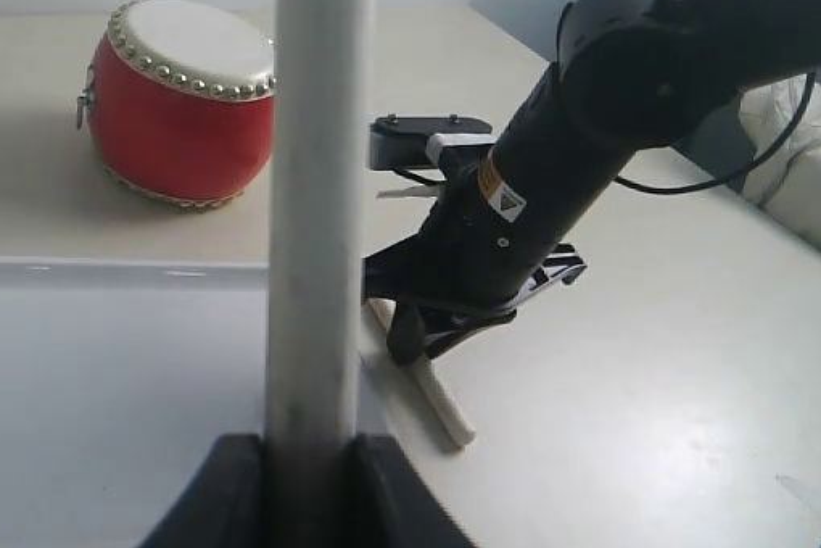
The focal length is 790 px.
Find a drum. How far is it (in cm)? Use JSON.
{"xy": [182, 100], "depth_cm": 51.1}
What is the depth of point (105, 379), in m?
0.431
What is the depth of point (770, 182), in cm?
83.6
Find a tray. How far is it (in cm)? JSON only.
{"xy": [70, 398], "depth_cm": 41.5}
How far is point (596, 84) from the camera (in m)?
0.343
